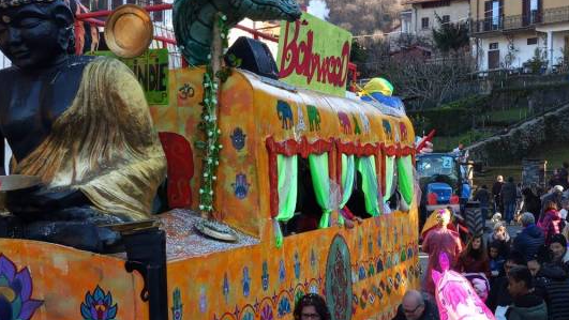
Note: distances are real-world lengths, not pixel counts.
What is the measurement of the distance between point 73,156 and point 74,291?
1616 mm

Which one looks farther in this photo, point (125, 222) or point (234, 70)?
point (234, 70)

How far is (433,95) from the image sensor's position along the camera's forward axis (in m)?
51.3

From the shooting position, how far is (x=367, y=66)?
5293 centimetres

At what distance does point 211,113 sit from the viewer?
8481 millimetres

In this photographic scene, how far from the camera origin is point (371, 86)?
1482cm

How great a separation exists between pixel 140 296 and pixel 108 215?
3.57ft

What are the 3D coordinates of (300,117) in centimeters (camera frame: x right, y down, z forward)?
(16, -41, 947)

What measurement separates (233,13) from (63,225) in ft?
9.14

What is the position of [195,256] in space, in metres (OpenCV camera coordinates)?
(-0.65, 0.71, 7.26)

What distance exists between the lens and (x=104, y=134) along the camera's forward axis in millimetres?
7910

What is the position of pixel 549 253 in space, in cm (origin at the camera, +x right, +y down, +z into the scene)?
(336, 118, 1222)

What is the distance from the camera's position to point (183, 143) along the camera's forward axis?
29.0ft

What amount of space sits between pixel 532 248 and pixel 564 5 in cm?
4768

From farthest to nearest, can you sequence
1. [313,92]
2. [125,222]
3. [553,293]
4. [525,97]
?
[525,97], [313,92], [553,293], [125,222]

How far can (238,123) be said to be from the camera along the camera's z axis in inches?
335

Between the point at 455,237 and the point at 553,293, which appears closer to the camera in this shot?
the point at 553,293

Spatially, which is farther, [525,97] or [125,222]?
[525,97]

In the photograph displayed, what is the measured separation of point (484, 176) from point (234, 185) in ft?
110

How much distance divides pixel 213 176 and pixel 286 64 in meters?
1.91

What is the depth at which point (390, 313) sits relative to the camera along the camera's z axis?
1227 cm

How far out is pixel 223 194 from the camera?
857 cm

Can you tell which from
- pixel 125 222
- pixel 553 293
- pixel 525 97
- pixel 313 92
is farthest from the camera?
pixel 525 97
